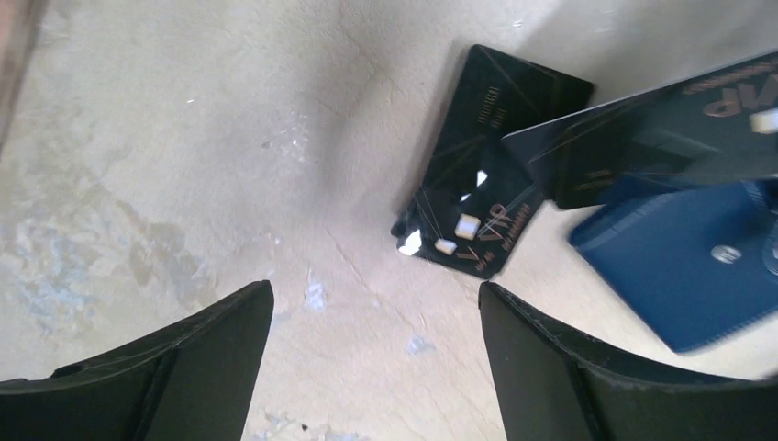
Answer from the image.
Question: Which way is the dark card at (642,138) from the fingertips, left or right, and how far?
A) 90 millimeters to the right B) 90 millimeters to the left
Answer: A

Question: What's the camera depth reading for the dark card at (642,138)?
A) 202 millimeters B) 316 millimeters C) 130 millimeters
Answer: C

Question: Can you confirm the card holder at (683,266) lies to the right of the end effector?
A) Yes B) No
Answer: A

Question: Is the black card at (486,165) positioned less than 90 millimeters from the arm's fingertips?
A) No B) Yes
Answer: B

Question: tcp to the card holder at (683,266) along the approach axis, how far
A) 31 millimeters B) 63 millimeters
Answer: A

